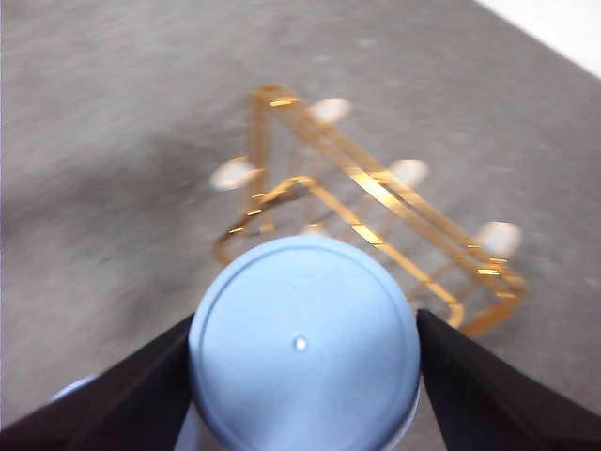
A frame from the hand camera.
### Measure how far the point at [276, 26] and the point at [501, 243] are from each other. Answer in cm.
Approx. 45.4 cm

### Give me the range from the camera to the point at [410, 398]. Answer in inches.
Approx. 3.8 in

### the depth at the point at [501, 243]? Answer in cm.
Approx. 29.9 cm

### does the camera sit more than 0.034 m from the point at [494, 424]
Yes

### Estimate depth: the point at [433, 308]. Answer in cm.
Approx. 41.6 cm

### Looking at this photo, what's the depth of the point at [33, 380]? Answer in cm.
Approx. 36.4 cm

